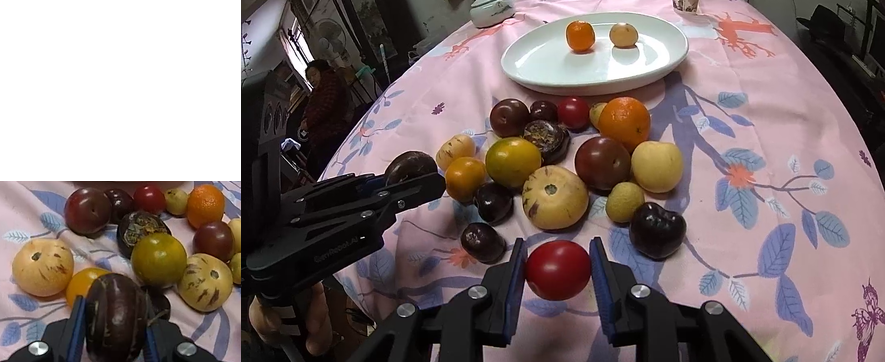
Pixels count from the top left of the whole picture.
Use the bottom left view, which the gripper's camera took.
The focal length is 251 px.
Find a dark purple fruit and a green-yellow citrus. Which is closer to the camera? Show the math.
Dark purple fruit: at (116, 321), depth ≈ 9.0 cm
Green-yellow citrus: at (159, 259), depth ≈ 16.0 cm
Comparison: 9.0 < 16.0
Closer to the camera: dark purple fruit
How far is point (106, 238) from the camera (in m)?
0.218
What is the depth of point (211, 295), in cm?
16.3
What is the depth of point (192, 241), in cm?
21.4
